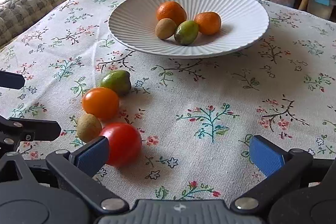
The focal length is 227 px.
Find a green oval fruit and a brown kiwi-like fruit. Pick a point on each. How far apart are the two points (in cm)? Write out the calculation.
Green oval fruit: pixel (117, 81), depth ≈ 22.0 cm
Brown kiwi-like fruit: pixel (165, 28), depth ≈ 27.4 cm
Difference in the image plane ≈ 8.0 cm
Depth difference = 27.4 - 22.0 = 5.4 cm
Total distance = √(difference in the image plane² + depth difference²) = √(8.0² + 5.4²) = 9.7 cm
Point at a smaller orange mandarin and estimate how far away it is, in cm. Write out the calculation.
Location: (208, 23)
Edges: (196, 23), (221, 23)
Size in pixels = 221 - 196 = 25 px
Physical size ≈ 3.2 cm
Depth = focal length × physical size / size in pixels = 227 × 3.2 / 25 = 29.1 cm
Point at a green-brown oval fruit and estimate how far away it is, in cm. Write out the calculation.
Location: (186, 32)
Edges: (180, 44), (192, 20)
Size in pixels = √((192 - 180)² + (44 - 20)²) = 27 px
Physical size ≈ 3.4 cm
Depth = focal length × physical size / size in pixels = 227 × 3.4 / 27 = 28.6 cm
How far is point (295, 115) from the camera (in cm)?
20.5
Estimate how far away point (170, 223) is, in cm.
4.9
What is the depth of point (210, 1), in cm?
33.8
